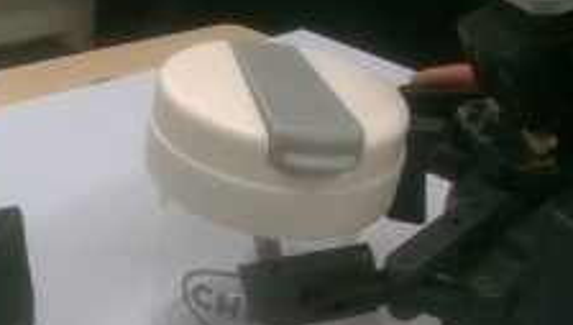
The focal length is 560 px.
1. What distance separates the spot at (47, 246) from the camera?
I'd estimate 259 millimeters.
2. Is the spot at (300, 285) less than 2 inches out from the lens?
No
